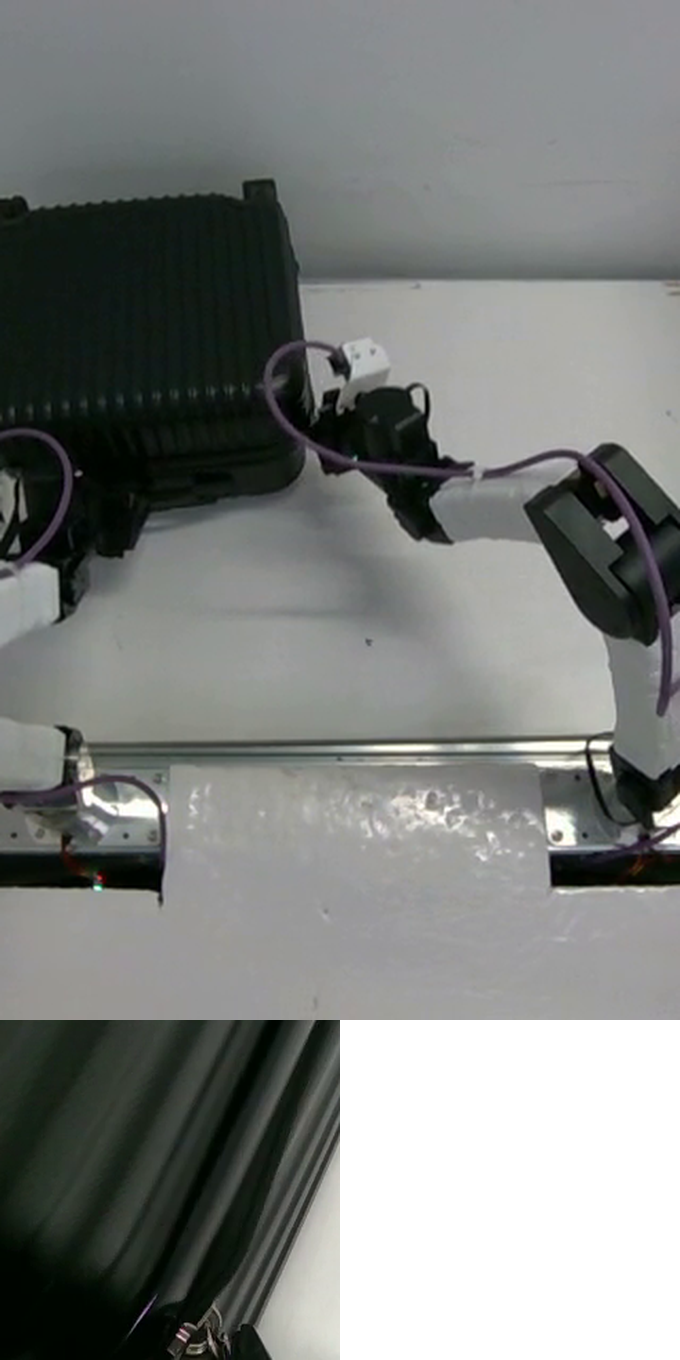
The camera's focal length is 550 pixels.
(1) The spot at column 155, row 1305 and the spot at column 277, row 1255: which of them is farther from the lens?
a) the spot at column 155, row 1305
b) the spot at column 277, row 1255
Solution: b
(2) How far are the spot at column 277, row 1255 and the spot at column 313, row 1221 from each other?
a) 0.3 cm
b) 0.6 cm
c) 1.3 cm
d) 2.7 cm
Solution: d
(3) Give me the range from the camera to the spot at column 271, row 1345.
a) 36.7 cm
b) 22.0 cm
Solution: b
